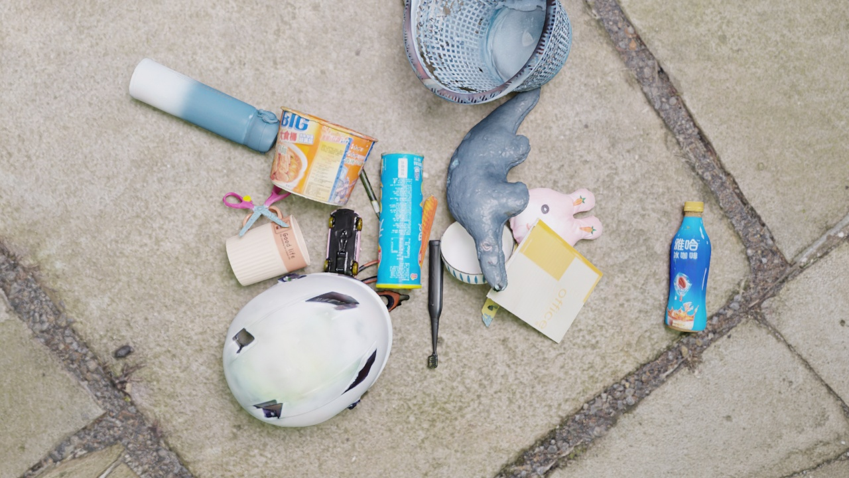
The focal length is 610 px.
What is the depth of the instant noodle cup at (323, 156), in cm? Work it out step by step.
Edge pixels: (275, 145), (359, 175)
Real span across the view ≈ 13.3 cm
Apparent span = √((359 - 275)² + (175 - 145)²) = 89 px
Depth = focal length · real span / apparent span = 610 · 13.3 / 89 = 91.2 cm
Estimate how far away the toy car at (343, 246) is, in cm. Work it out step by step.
Edge pixels: (347, 208), (340, 274)
Real span across the view ≈ 10.5 cm
Apparent span = √((347 - 340)² + (274 - 208)²) = 66 px
Depth = focal length · real span / apparent span = 610 · 10.5 / 66 = 97.0 cm
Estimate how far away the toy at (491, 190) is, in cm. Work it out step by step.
Edge pixels: (516, 93), (496, 290)
Real span across the view ≈ 30.8 cm
Apparent span = √((516 - 496)² + (290 - 93)²) = 198 px
Depth = focal length · real span / apparent span = 610 · 30.8 / 198 = 94.9 cm
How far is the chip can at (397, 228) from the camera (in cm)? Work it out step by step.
Edge pixels: (401, 152), (398, 288)
Real span across the view ≈ 21.2 cm
Apparent span = √((401 - 398)² + (288 - 152)²) = 136 px
Depth = focal length · real span / apparent span = 610 · 21.2 / 136 = 95.1 cm
